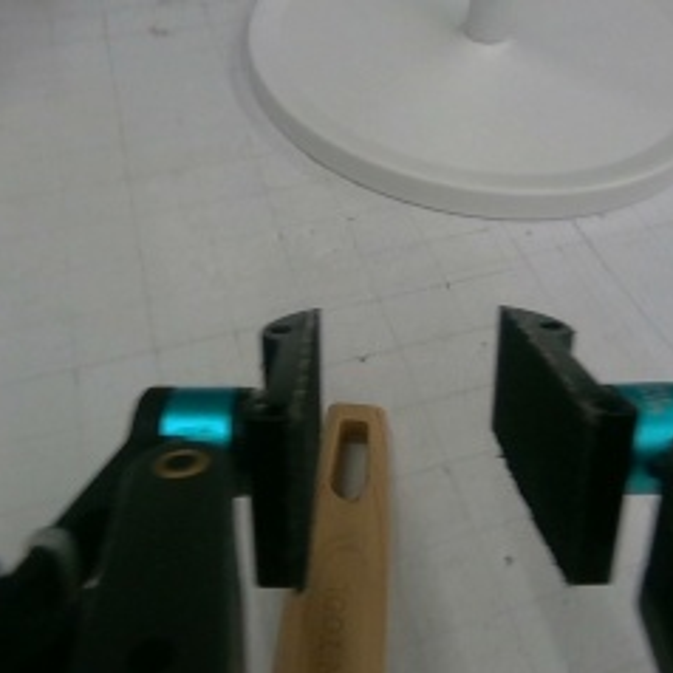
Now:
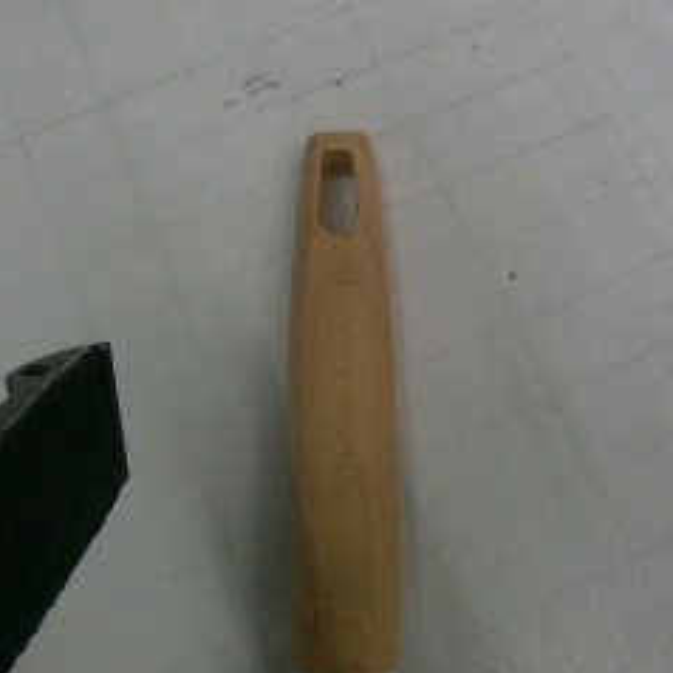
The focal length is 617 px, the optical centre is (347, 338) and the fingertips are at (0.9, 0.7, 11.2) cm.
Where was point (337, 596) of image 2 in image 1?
out of view
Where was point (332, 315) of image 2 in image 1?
[331, 581]
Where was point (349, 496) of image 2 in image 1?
out of view
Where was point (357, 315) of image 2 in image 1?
[356, 584]
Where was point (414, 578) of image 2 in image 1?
out of view
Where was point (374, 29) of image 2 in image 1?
[399, 319]
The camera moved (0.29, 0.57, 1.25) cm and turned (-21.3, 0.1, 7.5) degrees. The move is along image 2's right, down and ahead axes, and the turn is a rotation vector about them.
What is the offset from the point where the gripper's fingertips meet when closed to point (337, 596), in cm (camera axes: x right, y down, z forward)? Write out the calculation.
Match in image 1: out of view, so can't triangulate
Depth by eye ≈ 11.9 cm
Right of the camera = (x - centre x) × depth / focal length = (337 - 347) × 11.9 / 617 = -0.2 cm
Down from the camera = (y - centre y) × depth / focal length = (596 - 338) × 11.9 / 617 = 5.0 cm
Offset = (right, down, depth) - fingertips = (-0.2, 5.0, 11.9) - (0.9, 0.7, 11.2) = (-1.1, 4.3, 0.7) cm
Is that point where the fingertips would close? no
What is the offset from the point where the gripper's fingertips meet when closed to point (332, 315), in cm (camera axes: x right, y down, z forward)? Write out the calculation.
Match in image 1: (331, 581)
Lens distortion: small, but the parallax is too slight for a reliable depth
Depth by eye ≈ 13.4 cm
Right of the camera = (x - centre x) × depth / focal length = (332 - 347) × 13.4 / 617 = -0.3 cm
Down from the camera = (y - centre y) × depth / focal length = (315 - 338) × 13.4 / 617 = -0.5 cm
Offset = (right, down, depth) - fingertips = (-0.3, -0.5, 13.4) - (0.9, 0.7, 11.2) = (-1.2, -1.2, 2.2) cm
Is that point where the fingertips would close? no
